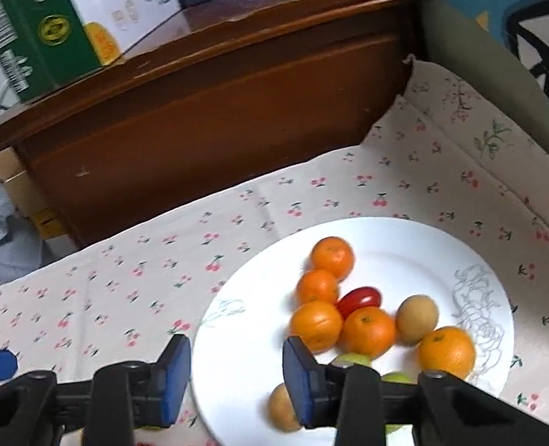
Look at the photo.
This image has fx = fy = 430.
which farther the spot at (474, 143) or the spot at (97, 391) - The spot at (474, 143)
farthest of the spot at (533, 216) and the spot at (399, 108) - The spot at (399, 108)
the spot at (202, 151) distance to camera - 44.6 cm
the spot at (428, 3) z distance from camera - 34.8 cm
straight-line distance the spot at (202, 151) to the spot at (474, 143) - 27.3 cm
